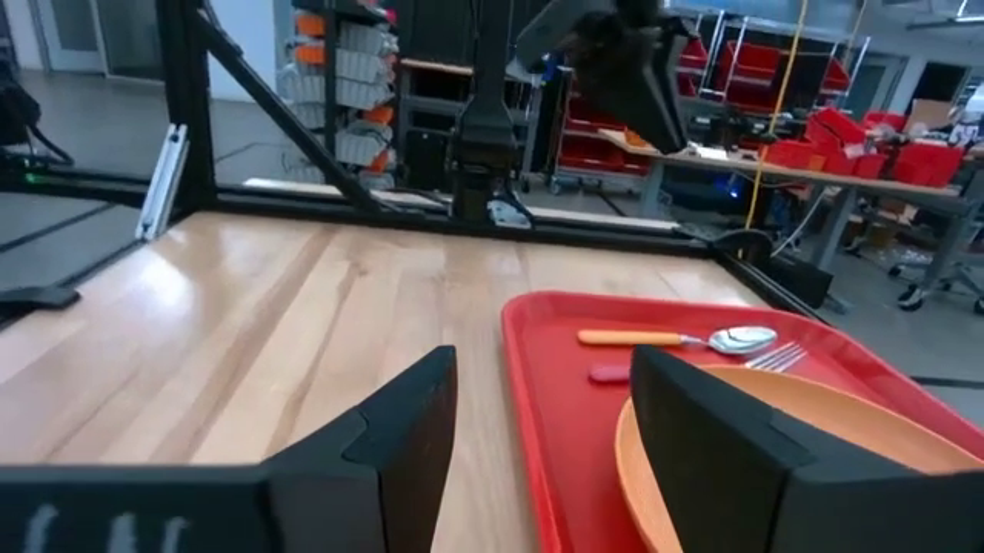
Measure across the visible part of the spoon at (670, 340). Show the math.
Real span ≈ 19.0 cm
Endpoints: (578, 340), (774, 340)
Span in pixels = 774 - 578 = 196 px
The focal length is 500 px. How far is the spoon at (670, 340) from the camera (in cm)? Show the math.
Depth = focal length * real span / span in pixels = 500 * 19.0 / 196 = 48.5 cm
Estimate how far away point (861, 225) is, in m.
3.73
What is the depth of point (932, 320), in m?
2.81
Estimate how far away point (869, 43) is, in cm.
402.7
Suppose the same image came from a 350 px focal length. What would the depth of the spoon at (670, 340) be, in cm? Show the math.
Depth = focal length * real span / span in pixels = 350 * 19.0 / 196 = 33.9 cm
